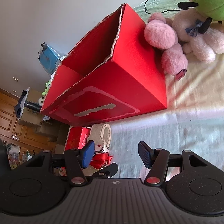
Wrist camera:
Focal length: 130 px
How far off is the sheet at pixel (184, 134) from whoever took this picture? In cm, please. Return JSON. -> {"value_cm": 14.1}
How far off is the point at (71, 57) from whoever took this picture? In cm, please. Return JSON. -> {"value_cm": 32.8}
How far off is the point at (128, 111) from whoever took this picture? In cm, please. Return JSON. -> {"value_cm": 19.9}
How far off is the point at (159, 155) from whoever took this picture? In cm, please. Return JSON. -> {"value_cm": 8.1}
How far off is the point at (75, 120) from whoever took this picture? In cm, please. Return JSON. -> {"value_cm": 27.6}
How far off is the point at (33, 143) from whoever took this picture? In cm, please. Return JSON. -> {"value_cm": 199.4}
How much further from the lens than the point at (199, 110) is the point at (15, 131)? In cm, please. Return JSON. -> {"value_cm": 167.7}
